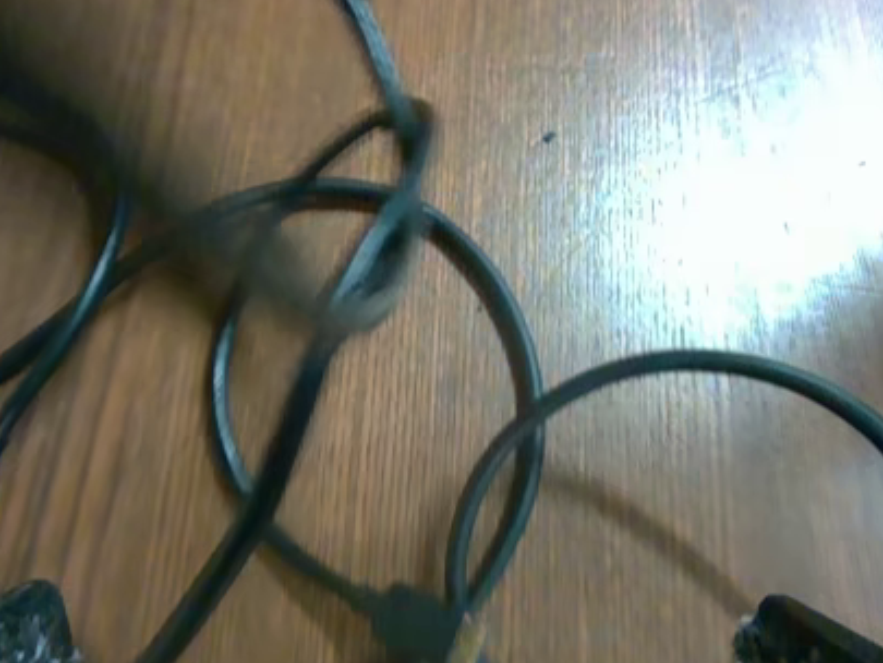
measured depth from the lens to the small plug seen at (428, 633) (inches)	7
